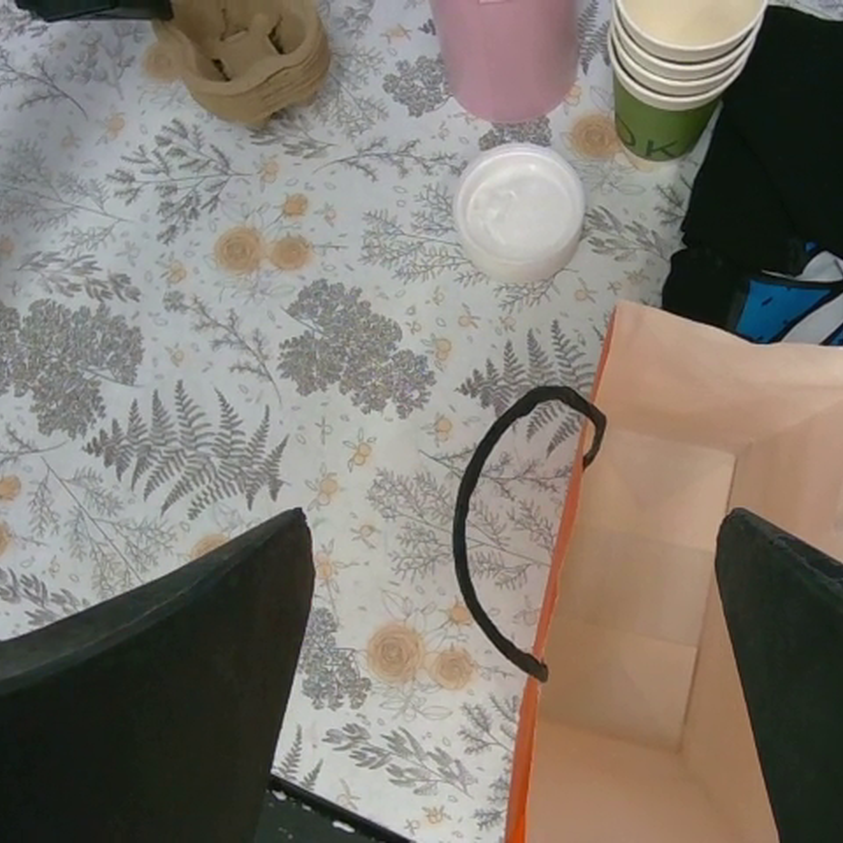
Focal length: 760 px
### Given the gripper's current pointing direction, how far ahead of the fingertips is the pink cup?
~17.2 in

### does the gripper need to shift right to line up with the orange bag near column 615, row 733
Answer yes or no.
Yes

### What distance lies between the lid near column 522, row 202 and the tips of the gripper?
~16.9 in

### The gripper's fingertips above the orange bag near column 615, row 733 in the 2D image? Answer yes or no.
Yes

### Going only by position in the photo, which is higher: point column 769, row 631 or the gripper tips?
The gripper tips

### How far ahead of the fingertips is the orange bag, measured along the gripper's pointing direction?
~3.6 in

